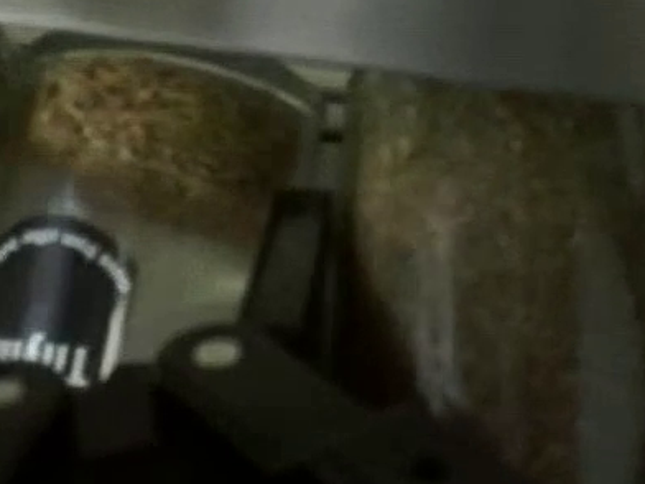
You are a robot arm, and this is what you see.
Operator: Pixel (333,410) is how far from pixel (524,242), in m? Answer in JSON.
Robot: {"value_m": 0.038}
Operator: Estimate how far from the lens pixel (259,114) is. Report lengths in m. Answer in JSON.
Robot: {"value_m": 0.157}
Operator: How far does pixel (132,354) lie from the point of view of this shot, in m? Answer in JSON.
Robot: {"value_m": 0.151}
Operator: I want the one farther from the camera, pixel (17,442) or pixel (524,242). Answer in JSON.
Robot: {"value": "pixel (524,242)"}
